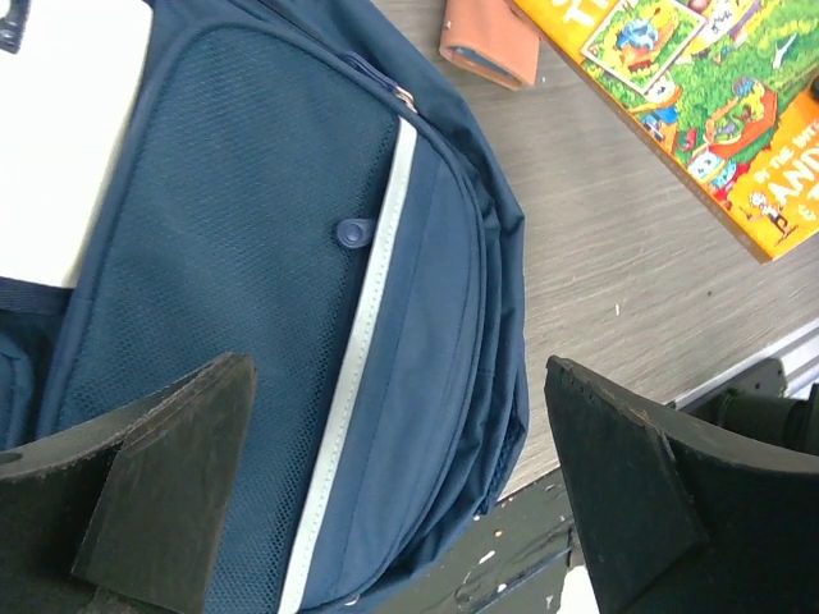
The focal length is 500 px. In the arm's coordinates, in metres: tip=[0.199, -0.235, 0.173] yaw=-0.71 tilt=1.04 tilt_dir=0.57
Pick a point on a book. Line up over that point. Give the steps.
Book: at (709, 77)
Where the gripper would land: (319, 366)
Error right in the image ≈ 0.149 m
Error up in the image ≈ 0.128 m
Image right, in the arm's axes = (cos(yaw), sin(yaw)) = (cos(-0.71), sin(-0.71)) = (0.758, -0.652)
Image up, in the arm's axes = (-sin(yaw), cos(yaw)) = (0.652, 0.758)
Move = error right × image right + error up × image up = 0.149 × (0.758, -0.652) + 0.128 × (0.652, 0.758) = (0.196, 0.000) m
Target = tip + move = (0.199, -0.235) + (0.196, 0.000) = (0.395, -0.235) m
Distance to move = √(0.196² + 0.000²) = 0.196 m
Lined up before moving (within 0.02 m)? 0.196 ≥ 0.02, so no
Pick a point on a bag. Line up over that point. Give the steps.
Bag: at (314, 218)
Where the gripper would land: (319, 366)
Error right in the image ≈ -0.006 m
Error up in the image ≈ 0.064 m
Image right, in the arm's axes = (cos(yaw), sin(yaw)) = (cos(-0.71), sin(-0.71)) = (0.758, -0.652)
Image up, in the arm's axes = (-sin(yaw), cos(yaw)) = (0.652, 0.758)
Move = error right × image right + error up × image up = -0.006 × (0.758, -0.652) + 0.064 × (0.652, 0.758) = (0.037, 0.052) m
Target = tip + move = (0.199, -0.235) + (0.037, 0.052) = (0.236, -0.183) m
Distance to move = √(0.037² + 0.052²) = 0.064 m
Lined up before moving (within 0.02 m)? 0.064 ≥ 0.02, so no
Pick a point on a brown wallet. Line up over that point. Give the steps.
Brown wallet: at (488, 41)
Where the gripper would land: (319, 366)
Error right in the image ≈ 0.129 m
Error up in the image ≈ 0.219 m
Image right, in the arm's axes = (cos(yaw), sin(yaw)) = (cos(-0.71), sin(-0.71)) = (0.758, -0.652)
Image up, in the arm's axes = (-sin(yaw), cos(yaw)) = (0.652, 0.758)
Move = error right × image right + error up × image up = 0.129 × (0.758, -0.652) + 0.219 × (0.652, 0.758) = (0.241, 0.082) m
Target = tip + move = (0.199, -0.235) + (0.241, 0.082) = (0.440, -0.153) m
Distance to move = √(0.241² + 0.082²) = 0.255 m
Lined up before moving (within 0.02 m)? 0.255 ≥ 0.02, so no
